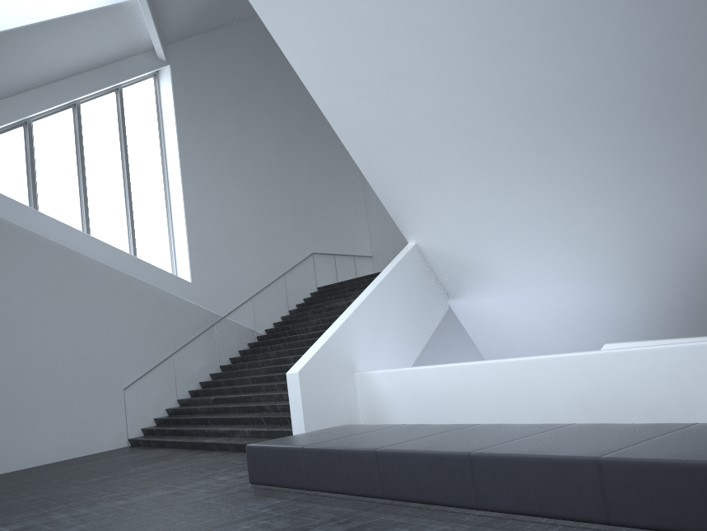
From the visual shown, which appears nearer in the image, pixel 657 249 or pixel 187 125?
pixel 657 249

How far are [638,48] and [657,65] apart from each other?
0.32 m

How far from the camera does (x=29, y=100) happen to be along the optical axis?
15.8 m

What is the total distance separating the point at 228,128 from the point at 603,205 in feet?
40.2

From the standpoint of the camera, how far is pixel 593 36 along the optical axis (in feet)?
29.3

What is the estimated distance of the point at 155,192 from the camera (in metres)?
19.0

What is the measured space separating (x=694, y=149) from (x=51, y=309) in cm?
1253

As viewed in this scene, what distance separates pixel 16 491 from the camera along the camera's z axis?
1126cm

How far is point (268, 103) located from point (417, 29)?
12.6 meters

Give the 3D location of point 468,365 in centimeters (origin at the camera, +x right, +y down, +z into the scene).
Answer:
(170, 147, 1079)

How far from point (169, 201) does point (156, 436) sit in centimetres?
632

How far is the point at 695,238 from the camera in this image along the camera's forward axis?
1109 centimetres

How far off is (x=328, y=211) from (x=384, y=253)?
260 centimetres

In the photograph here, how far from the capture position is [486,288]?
651 inches

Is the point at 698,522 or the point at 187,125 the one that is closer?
the point at 698,522

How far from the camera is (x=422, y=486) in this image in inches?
243

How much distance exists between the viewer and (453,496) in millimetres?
5891

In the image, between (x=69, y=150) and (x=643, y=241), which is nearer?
(x=643, y=241)

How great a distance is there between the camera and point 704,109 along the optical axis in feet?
29.3

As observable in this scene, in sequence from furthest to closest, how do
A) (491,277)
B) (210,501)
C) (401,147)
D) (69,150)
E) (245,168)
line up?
1. (245,168)
2. (69,150)
3. (491,277)
4. (401,147)
5. (210,501)

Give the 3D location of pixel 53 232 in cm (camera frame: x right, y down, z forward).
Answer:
(-646, -71, 1569)

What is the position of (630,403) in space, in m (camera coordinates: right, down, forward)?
(3.32, 1.66, 8.79)

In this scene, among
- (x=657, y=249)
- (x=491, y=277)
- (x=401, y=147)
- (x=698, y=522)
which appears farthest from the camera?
(x=491, y=277)
